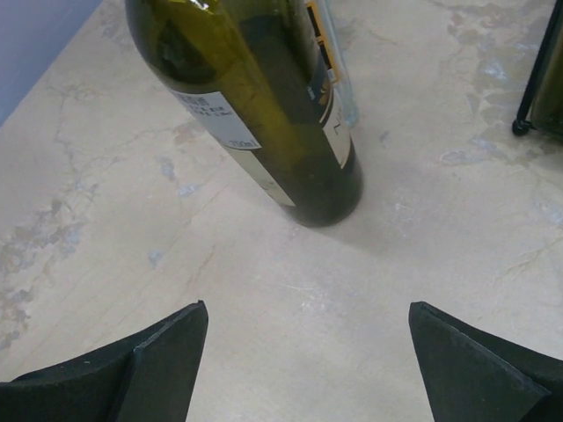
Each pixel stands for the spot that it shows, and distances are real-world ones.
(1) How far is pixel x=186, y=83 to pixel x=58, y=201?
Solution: The distance is about 34.4 cm.
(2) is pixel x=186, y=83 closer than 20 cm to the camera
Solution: yes
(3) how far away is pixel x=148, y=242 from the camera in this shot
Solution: The depth is 37.2 cm.
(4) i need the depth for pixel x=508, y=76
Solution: 30.2 cm, roughly.
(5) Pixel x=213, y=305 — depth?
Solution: Pixel x=213, y=305 sits about 32.2 cm away.
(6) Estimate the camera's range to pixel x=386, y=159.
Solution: Its depth is about 31.4 cm.
